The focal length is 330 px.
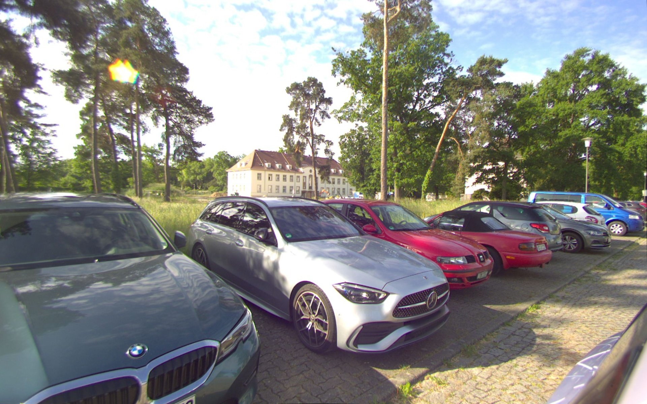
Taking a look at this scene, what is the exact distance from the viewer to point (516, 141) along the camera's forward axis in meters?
56.3

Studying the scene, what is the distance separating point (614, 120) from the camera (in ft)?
169

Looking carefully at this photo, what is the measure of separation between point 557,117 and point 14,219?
77.3 meters

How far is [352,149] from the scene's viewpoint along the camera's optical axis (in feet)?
244

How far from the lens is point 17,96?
315 inches

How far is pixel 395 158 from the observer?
157 ft

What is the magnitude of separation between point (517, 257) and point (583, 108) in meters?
65.6

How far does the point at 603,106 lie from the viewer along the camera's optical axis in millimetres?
55978

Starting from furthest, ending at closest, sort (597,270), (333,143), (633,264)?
1. (333,143)
2. (633,264)
3. (597,270)

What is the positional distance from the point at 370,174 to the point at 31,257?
2769 inches

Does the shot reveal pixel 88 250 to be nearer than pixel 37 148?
Yes

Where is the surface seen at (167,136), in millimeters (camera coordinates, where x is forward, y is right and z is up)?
(43694, -19828, 7720)

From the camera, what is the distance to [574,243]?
10016mm

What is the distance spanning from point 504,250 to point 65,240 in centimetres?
705

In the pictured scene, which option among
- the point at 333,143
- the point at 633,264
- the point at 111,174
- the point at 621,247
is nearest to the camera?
the point at 633,264

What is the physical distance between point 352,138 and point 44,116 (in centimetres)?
5478

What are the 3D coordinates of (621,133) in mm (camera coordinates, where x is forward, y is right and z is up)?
(52714, 47702, 9847)

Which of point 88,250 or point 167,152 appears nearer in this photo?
point 88,250

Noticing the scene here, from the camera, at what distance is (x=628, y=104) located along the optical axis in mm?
56830

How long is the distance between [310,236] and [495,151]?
56.5m

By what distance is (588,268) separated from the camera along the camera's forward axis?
7480 mm

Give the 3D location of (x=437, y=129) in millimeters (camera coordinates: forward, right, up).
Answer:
(51648, 18276, 10261)

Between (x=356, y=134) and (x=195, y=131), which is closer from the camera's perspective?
(x=195, y=131)
